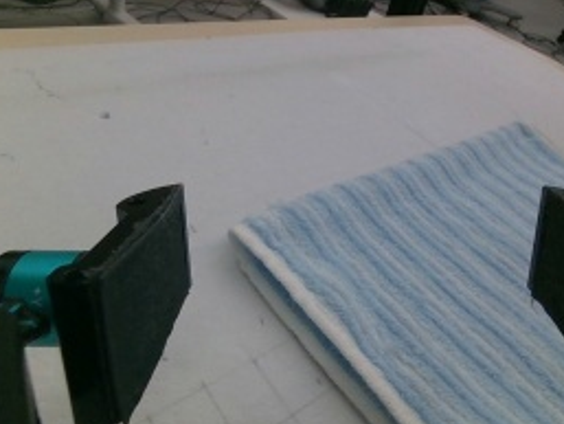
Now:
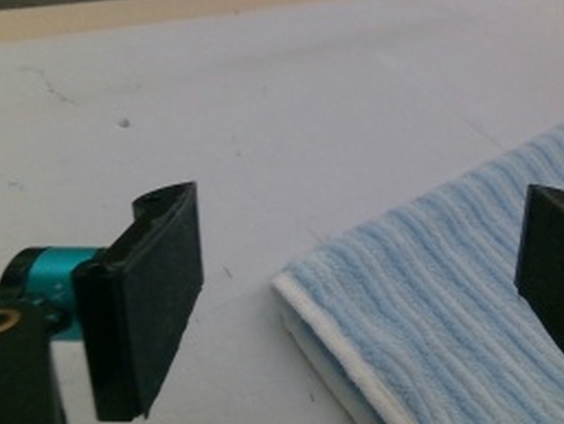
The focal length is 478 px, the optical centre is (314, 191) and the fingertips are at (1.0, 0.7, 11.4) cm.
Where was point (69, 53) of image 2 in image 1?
[56, 61]
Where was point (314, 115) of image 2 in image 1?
[274, 115]
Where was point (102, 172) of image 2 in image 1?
[84, 151]
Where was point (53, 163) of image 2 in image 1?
[41, 142]
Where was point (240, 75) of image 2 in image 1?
[209, 85]
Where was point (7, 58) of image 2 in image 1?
[1, 62]
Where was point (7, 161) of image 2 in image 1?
[0, 138]
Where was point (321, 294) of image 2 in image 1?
[271, 239]
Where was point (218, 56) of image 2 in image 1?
[190, 69]
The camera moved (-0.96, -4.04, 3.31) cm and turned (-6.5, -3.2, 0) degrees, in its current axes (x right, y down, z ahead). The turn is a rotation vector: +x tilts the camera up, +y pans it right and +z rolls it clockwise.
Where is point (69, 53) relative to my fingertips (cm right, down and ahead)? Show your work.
Same point in image 1: (56, 61)
Lens distortion: small
Without the rotation = (56, 61) rotated by (6.5, 3.2, 0) degrees = (81, 5)
Parallax in y = 5 − 53 = -48 px
Pixels from centre = 5 − 191 = -186 px
Depth = (focal length × move down − pixels from centre × move ahead) / parallax = (478 × (-4.04) − (-186) × 3.31) / (-48) = (-1931.12 − (-615.66)) / (-48) = -1315.46 / (-48) = 27.4 cm
Right of the camera = (x − centre x) × depth / focal length = (69 − 314) × 27.4 / 478 = -14.0 cm
Down from the camera = (y − centre y) × depth / focal length = (53 − 191) × 27.4 / 478 = -7.9 cm
From the fingertips = (right, down, depth) − fingertips = (-14.0, -7.9, 27.4) − (1.0, 0.7, 11.4) = (-15.0, -8.6, 16.0) cm
Between the fingers? no
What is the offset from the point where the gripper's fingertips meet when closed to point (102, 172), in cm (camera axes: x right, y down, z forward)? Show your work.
Same point in image 1: (84, 151)
Lens distortion: small
Without the rotation = (84, 151) rotated by (6.5, 3.2, 0) degrees = (113, 97)
Parallax in y = 97 − 172 = -75 px
Pixels from centre = 97 − 191 = -94 px
Depth = (focal length × move down − pixels from centre × move ahead) / parallax = (478 × (-4.04) − (-94) × 3.31) / (-75) = (-1931.12 − (-311.14)) / (-75) = -1619.98 / (-75) = 21.6 cm
Right of the camera = (x − centre x) × depth / focal length = (102 − 314) × 21.6 / 478 = -9.6 cm
Down from the camera = (y − centre y) × depth / focal length = (172 − 191) × 21.6 / 478 = -0.9 cm
From the fingertips = (right, down, depth) − fingertips = (-9.6, -0.9, 21.6) − (1.0, 0.7, 11.4) = (-10.6, -1.6, 10.2) cm
Between the fingers? no
